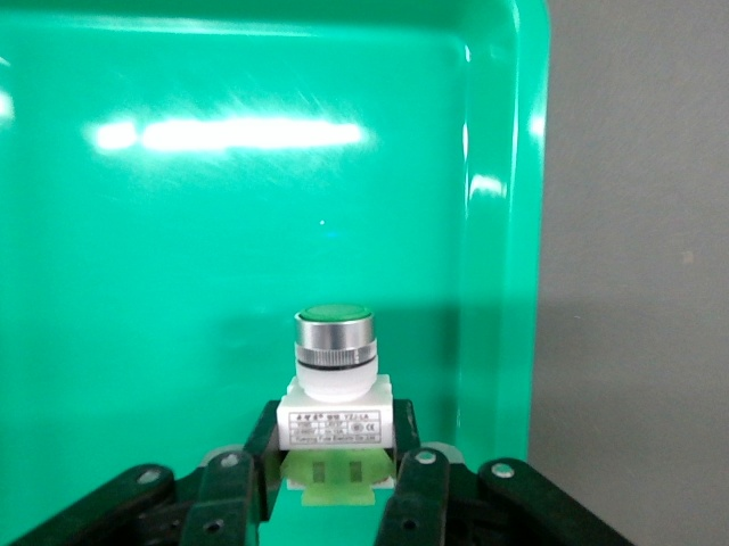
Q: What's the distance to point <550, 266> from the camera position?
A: Its depth is about 8.4 inches.
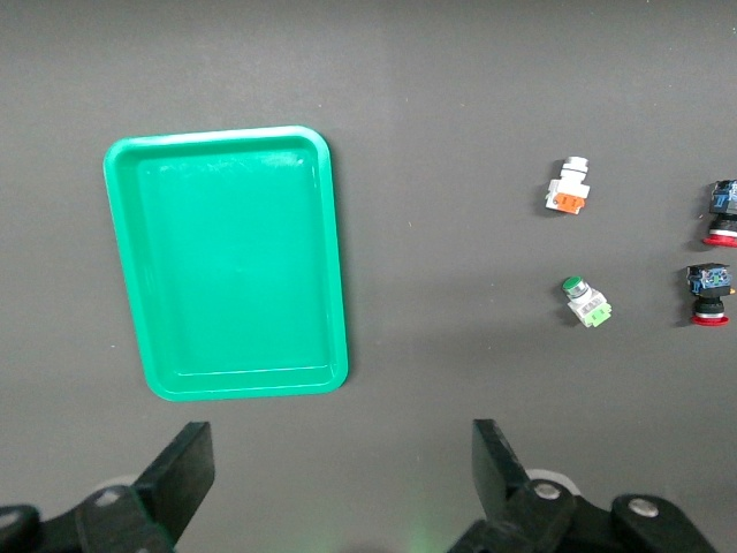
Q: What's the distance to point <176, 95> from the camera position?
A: Its depth is about 20.6 inches.
